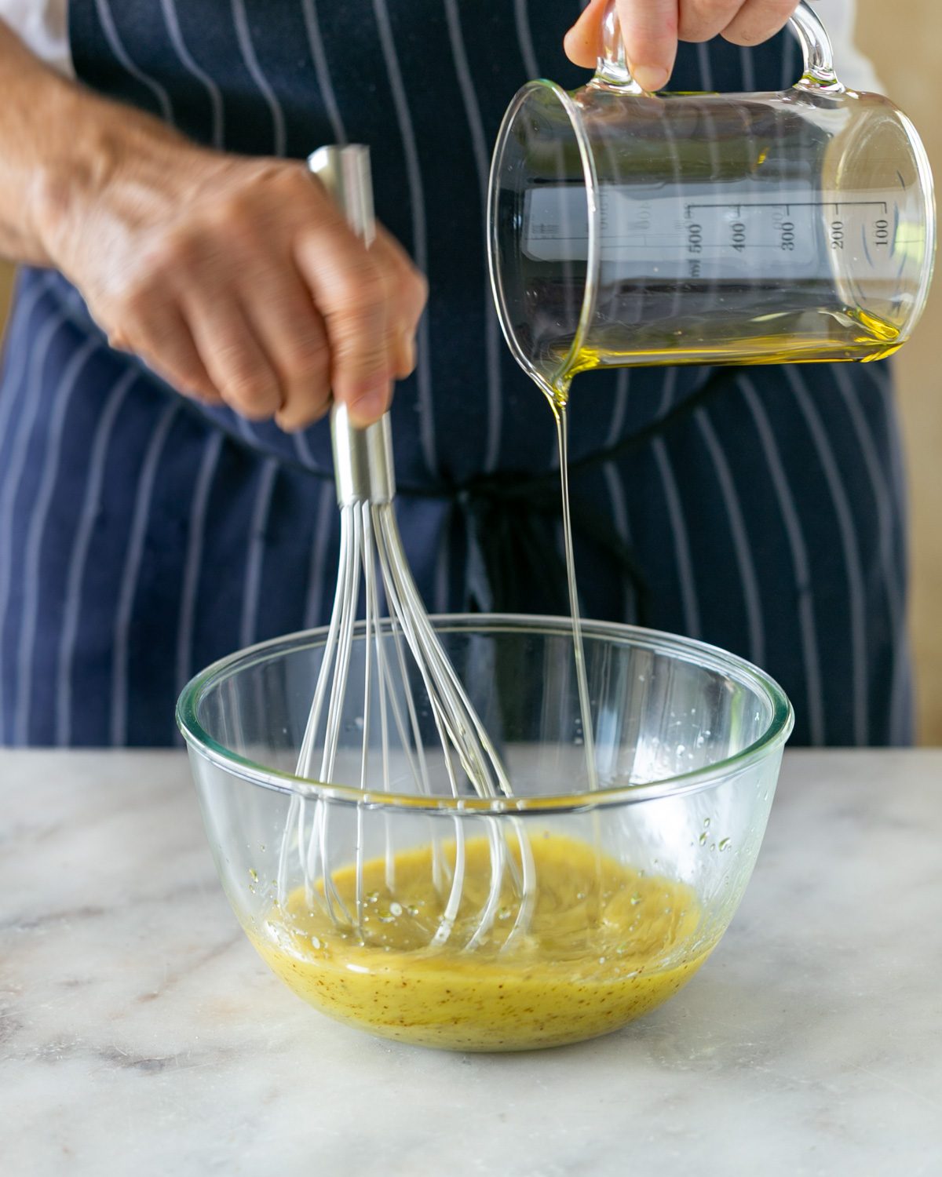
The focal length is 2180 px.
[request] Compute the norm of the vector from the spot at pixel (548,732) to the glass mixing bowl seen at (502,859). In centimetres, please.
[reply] approximately 11.8 centimetres
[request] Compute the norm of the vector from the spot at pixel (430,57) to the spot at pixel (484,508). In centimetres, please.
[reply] approximately 22.2 centimetres
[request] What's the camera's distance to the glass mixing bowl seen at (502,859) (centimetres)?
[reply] approximately 78.2 centimetres
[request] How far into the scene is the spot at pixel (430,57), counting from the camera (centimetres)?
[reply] approximately 100.6 centimetres
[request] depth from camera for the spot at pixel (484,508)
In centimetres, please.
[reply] approximately 108.5 centimetres
